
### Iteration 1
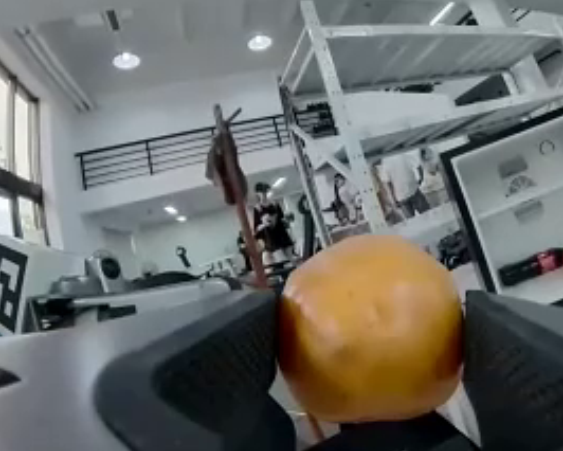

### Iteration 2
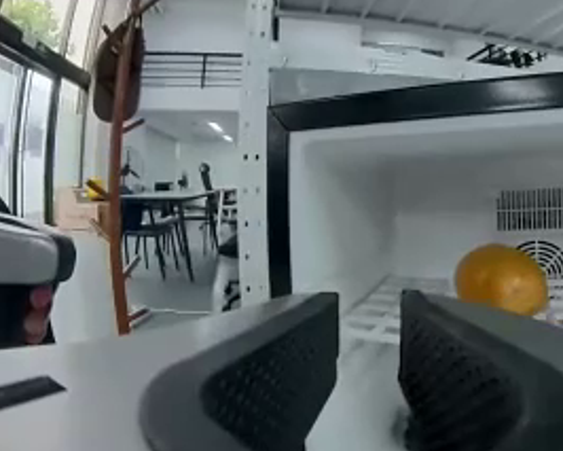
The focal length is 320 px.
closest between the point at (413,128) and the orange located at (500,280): The point at (413,128)
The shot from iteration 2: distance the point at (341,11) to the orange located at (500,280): 122 cm
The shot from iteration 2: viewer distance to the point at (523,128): 14 cm
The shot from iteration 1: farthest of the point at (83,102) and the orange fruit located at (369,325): The point at (83,102)
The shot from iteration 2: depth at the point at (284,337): 9 cm
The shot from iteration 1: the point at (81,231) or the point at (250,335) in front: The point at (250,335)
